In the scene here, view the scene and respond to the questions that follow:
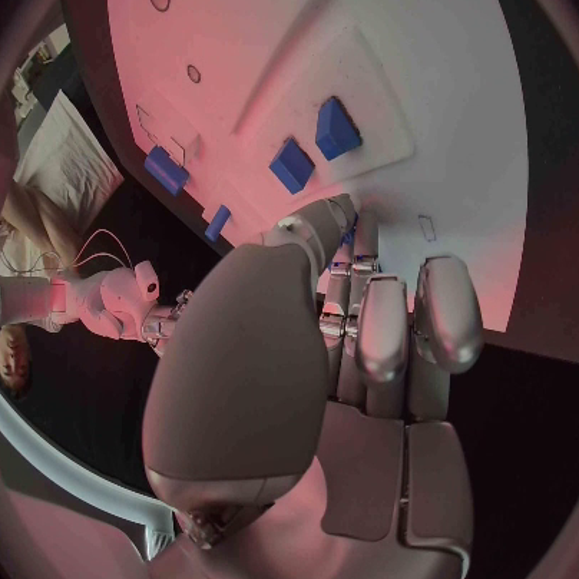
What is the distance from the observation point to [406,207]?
0.097 m

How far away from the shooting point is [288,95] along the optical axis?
0.077 metres

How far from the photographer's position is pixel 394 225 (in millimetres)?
114

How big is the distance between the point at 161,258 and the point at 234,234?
0.559 m

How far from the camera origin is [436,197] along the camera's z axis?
80mm

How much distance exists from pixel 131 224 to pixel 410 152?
0.844 m

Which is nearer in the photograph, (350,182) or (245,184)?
(350,182)

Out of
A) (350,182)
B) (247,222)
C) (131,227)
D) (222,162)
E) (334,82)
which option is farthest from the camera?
(131,227)

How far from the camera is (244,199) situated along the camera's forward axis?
203 mm

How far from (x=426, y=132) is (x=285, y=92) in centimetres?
6.9

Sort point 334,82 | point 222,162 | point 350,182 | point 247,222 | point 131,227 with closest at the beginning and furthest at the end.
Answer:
1. point 334,82
2. point 350,182
3. point 222,162
4. point 247,222
5. point 131,227

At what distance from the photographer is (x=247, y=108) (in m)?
0.097

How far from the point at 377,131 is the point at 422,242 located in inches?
2.80

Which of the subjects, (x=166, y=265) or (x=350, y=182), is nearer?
(x=350, y=182)

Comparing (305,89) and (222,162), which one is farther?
(222,162)

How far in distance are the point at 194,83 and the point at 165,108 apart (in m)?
0.060

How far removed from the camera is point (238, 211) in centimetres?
21.7

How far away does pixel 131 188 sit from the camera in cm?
52.9

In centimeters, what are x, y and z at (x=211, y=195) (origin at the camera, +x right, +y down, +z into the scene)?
(-10.3, -9.8, 23.4)

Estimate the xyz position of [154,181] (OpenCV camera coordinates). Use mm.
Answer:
(-369, -231, 425)

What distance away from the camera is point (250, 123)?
0.368ft

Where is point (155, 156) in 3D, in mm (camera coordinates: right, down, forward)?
(-172, -134, 193)
